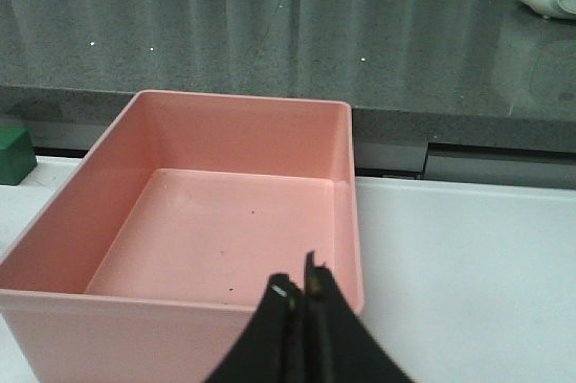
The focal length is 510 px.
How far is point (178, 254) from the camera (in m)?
0.498
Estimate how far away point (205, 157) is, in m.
0.616
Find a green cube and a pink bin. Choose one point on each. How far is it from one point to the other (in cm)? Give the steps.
Green cube: pixel (0, 155), depth ≈ 57.2 cm
Pink bin: pixel (129, 287), depth ≈ 46.0 cm
Offset across the image ≈ 21.3 cm
Depth offset = 57.2 - 46.0 = 11.2 cm
Distance = √(offset across the image² + depth offset²) = √(21.3² + 11.2²) = 24.1 cm
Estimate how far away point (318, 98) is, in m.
0.609
